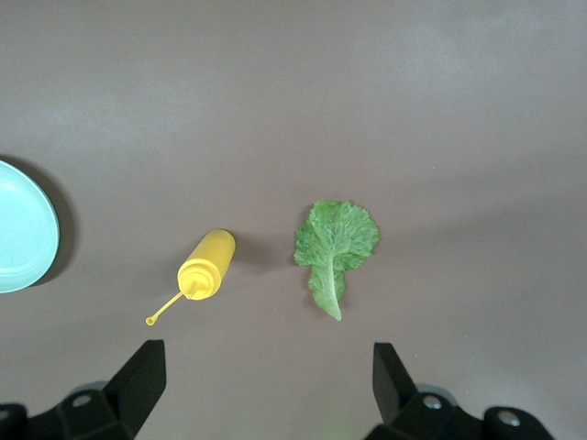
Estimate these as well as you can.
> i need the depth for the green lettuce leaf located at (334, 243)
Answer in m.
~0.507 m
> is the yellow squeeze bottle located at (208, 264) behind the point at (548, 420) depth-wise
no
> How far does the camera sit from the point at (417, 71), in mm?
~476 mm
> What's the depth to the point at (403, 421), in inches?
~3.8 in
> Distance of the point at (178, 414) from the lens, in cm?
~59.4 cm
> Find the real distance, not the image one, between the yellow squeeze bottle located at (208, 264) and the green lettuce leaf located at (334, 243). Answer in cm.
~19.4 cm
